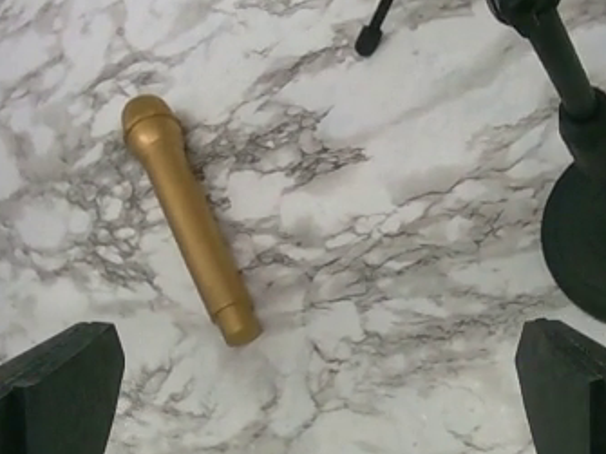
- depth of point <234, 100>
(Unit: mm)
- 591 mm
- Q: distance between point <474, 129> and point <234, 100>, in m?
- 0.219 m
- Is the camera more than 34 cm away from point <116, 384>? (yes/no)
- no
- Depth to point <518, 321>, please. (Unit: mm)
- 401 mm
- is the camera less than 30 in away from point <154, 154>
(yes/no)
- yes
